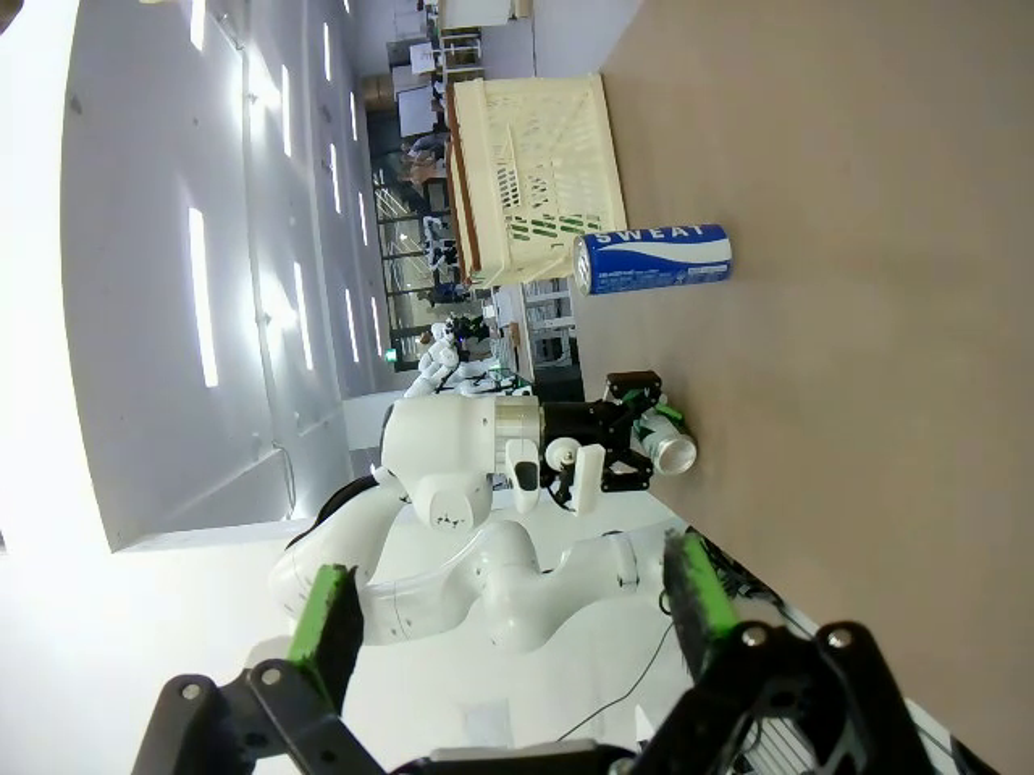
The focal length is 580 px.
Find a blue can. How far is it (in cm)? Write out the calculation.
Pixel: (650, 260)
Edge pixels: (650, 229), (656, 288)
Size in the image = √((656 - 650)² + (288 - 229)²) = 59 px
Physical size ≈ 5.1 cm
Distance = focal length × physical size / size in the image = 580 × 5.1 / 59 = 50.1 cm
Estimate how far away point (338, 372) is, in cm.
560.3
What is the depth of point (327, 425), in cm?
516.4
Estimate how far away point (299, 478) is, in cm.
424.9
